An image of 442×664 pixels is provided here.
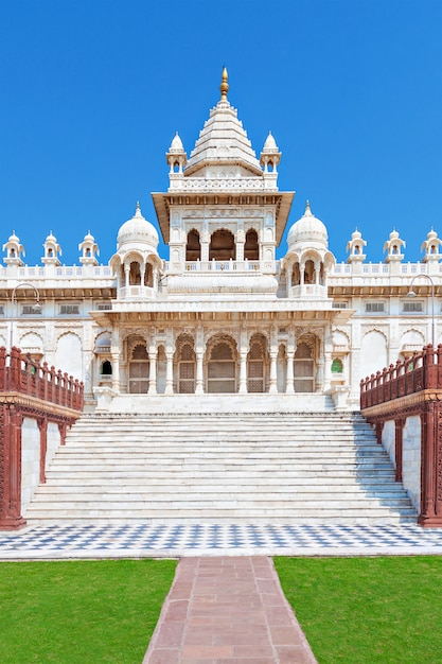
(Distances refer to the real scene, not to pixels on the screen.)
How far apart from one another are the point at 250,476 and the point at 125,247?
1892 cm

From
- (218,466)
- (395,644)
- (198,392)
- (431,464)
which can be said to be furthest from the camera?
(198,392)

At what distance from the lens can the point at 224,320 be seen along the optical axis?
2984 cm

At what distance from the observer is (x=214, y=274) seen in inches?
1352

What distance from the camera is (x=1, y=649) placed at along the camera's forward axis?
6664 mm

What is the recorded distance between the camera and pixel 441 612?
8008 millimetres

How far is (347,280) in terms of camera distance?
36.4 metres

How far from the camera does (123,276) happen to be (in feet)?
111

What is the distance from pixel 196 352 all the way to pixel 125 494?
547 inches

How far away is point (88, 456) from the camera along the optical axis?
1884 centimetres

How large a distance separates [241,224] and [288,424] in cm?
1783

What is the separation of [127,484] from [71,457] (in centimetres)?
265

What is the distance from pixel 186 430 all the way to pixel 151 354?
1005 cm

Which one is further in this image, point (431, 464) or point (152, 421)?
point (152, 421)

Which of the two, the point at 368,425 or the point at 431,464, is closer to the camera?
the point at 431,464

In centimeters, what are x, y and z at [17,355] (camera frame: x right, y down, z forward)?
(-535, 63, 1583)

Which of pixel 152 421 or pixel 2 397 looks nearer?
pixel 2 397

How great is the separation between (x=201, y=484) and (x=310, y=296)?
16328 mm

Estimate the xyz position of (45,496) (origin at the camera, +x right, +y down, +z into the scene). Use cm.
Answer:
(-490, 459, 1677)

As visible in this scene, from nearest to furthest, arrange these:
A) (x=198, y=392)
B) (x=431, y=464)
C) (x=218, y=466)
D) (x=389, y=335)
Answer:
(x=431, y=464)
(x=218, y=466)
(x=198, y=392)
(x=389, y=335)

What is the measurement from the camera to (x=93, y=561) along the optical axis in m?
11.0

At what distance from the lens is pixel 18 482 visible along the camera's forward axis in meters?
15.2

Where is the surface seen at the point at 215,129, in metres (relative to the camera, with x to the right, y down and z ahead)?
(-0.34, -12.96, 38.66)
